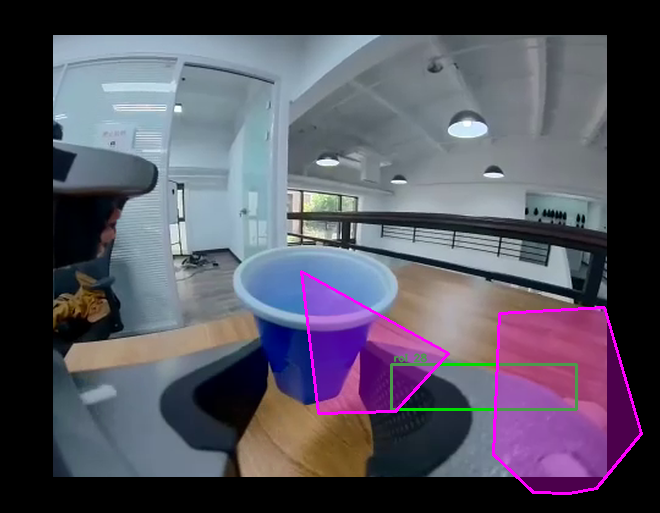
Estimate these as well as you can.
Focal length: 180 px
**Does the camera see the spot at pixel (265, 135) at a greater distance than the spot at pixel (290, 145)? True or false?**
False.

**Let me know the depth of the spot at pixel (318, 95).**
Around 1.40 meters.

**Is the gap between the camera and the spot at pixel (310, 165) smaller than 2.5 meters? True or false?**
False.

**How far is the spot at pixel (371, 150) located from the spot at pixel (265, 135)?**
Around 3.47 meters.

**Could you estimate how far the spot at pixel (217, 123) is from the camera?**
Around 3.20 meters.

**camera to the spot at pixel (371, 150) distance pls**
Around 4.20 meters.

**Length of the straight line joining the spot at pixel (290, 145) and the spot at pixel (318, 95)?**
Around 3.23 meters.

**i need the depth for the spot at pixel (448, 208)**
Around 5.59 meters.

